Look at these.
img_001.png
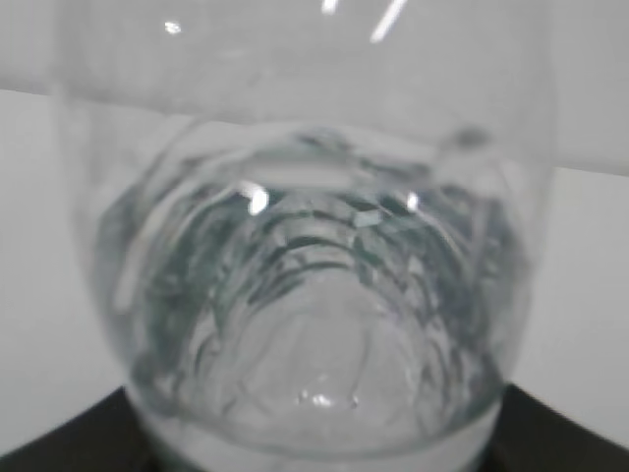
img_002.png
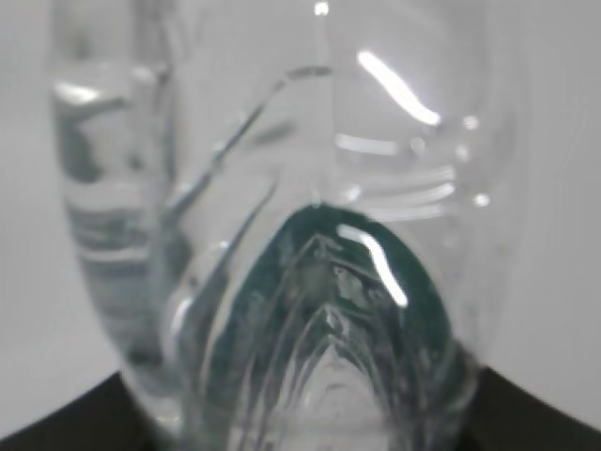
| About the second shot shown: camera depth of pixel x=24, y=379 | 28.6 cm |
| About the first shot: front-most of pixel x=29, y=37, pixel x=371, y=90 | pixel x=371, y=90 |
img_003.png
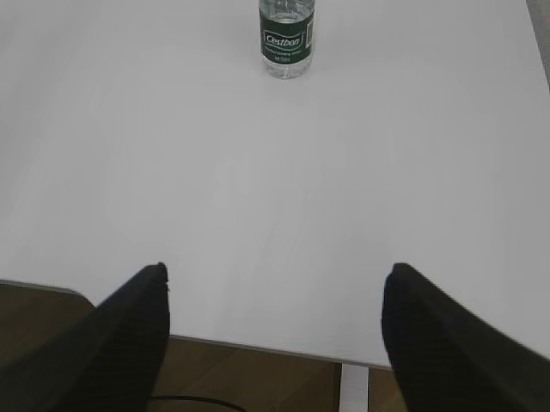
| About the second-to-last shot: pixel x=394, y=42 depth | 34.6 cm |
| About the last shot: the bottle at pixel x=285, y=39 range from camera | 43.5 cm |
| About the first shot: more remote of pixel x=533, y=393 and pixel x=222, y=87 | pixel x=222, y=87 |
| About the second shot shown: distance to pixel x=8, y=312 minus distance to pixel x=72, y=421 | 20.5 cm |
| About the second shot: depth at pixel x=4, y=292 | 26.7 cm |
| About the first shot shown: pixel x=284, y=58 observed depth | 36.3 cm |
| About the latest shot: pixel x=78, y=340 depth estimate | 8.0 cm |
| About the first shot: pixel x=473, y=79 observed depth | 36.5 cm |
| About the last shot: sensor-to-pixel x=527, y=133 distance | 43.7 cm |
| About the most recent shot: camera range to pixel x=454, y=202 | 39.7 cm |
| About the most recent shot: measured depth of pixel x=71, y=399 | 6.6 cm |
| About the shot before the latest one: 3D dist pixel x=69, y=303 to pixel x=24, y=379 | 5.3 cm |
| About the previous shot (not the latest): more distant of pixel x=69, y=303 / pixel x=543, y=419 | pixel x=69, y=303 |
